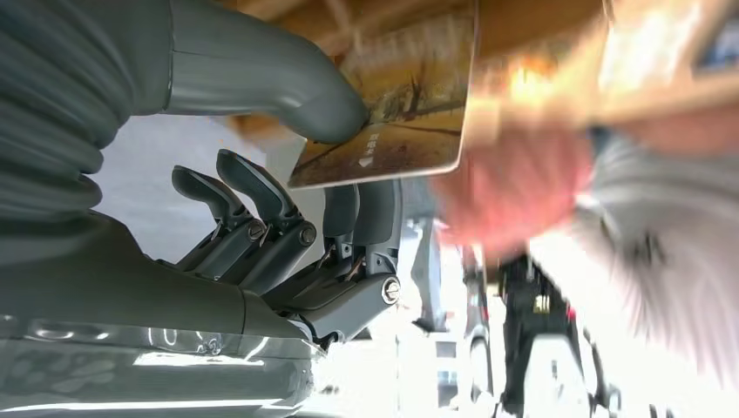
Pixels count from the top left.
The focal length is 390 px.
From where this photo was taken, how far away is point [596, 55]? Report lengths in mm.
That's 376 millimetres.
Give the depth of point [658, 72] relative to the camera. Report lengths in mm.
Roughly 403 millimetres.
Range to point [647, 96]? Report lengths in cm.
44.5 centimetres, roughly.
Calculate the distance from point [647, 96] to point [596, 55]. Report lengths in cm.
Around 12.2 centimetres, point to point.
